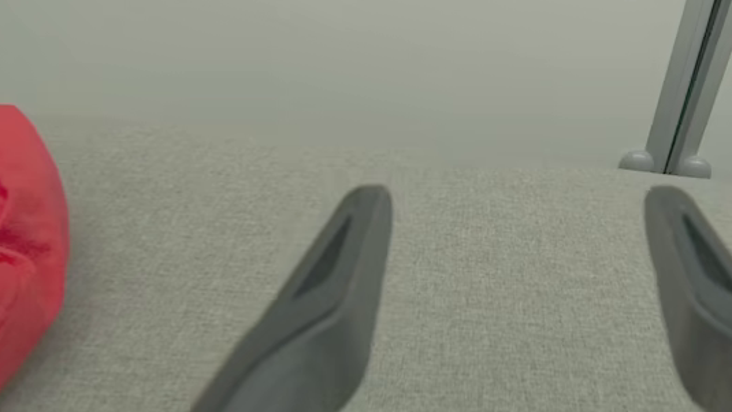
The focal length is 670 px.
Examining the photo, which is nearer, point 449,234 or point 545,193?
point 449,234

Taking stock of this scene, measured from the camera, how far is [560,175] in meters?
0.430

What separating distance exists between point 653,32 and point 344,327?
26.48 inches

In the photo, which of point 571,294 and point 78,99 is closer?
point 571,294

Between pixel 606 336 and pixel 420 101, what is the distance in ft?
1.626

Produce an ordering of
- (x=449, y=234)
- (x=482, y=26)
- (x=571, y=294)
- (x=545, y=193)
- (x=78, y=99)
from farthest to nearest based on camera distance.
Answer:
(x=78, y=99) > (x=482, y=26) > (x=545, y=193) > (x=449, y=234) > (x=571, y=294)

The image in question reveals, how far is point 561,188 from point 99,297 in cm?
25.6

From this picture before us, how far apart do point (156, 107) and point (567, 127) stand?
460 mm

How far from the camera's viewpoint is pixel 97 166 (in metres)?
0.429

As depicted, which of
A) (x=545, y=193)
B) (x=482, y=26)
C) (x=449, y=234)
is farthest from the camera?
(x=482, y=26)

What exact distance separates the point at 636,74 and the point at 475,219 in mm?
411

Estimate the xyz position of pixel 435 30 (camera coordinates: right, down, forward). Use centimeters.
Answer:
(7.3, -18.6, 70.4)

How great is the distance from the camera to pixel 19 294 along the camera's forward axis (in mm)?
263

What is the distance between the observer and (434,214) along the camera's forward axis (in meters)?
0.382

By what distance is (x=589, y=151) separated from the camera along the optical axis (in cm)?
73.9

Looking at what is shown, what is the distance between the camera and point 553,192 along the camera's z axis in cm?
40.7

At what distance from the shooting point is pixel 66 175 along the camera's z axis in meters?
0.420

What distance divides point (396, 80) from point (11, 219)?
51.3 cm

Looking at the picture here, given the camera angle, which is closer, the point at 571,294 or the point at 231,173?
the point at 571,294

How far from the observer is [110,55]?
79.8 cm

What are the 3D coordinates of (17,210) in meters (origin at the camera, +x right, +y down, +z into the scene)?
(-0.123, 0.001, 0.278)

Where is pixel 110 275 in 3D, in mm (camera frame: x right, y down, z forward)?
(-109, 30, 334)

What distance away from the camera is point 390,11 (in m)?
0.703
